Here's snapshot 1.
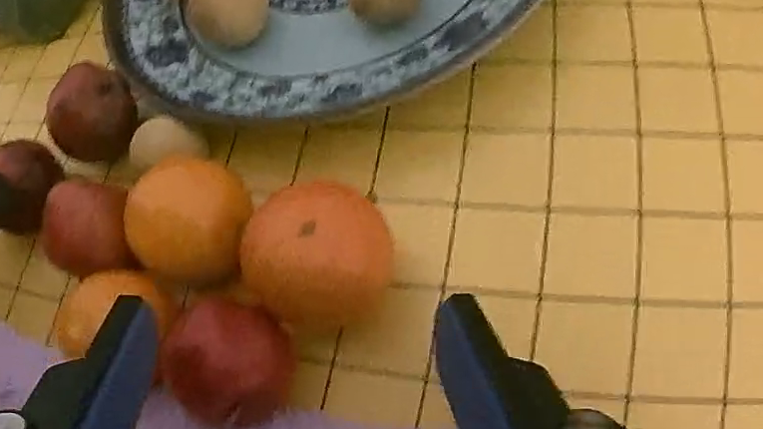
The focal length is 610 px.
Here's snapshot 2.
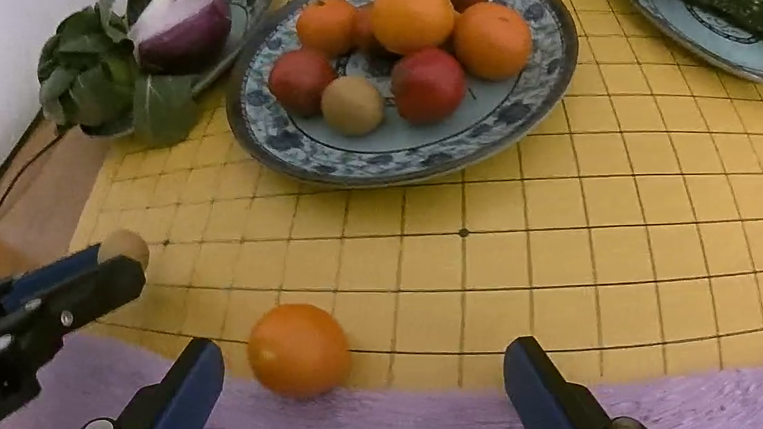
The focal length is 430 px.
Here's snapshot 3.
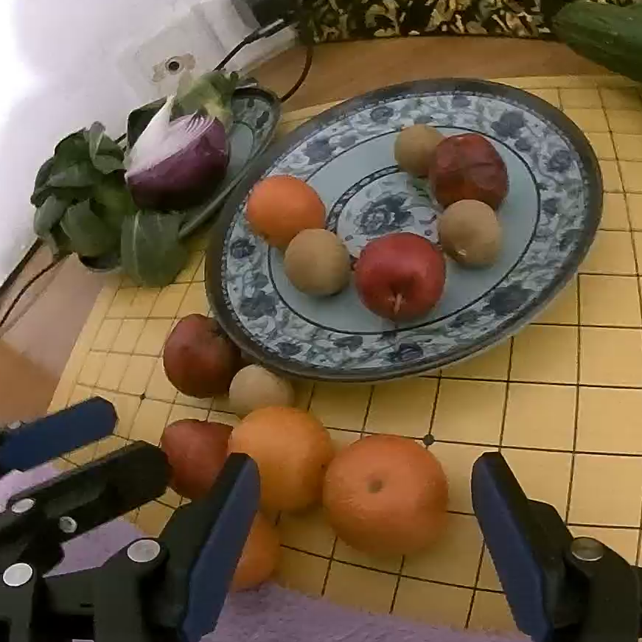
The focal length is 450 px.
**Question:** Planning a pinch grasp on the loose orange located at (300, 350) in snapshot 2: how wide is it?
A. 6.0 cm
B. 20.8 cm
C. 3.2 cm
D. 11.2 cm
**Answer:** C

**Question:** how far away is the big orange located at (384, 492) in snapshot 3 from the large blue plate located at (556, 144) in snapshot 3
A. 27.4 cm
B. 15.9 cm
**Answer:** B

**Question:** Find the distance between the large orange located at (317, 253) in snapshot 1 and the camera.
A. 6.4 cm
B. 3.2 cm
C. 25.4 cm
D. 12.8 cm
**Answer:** D

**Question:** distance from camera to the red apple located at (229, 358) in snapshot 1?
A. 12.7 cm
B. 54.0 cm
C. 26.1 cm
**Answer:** A

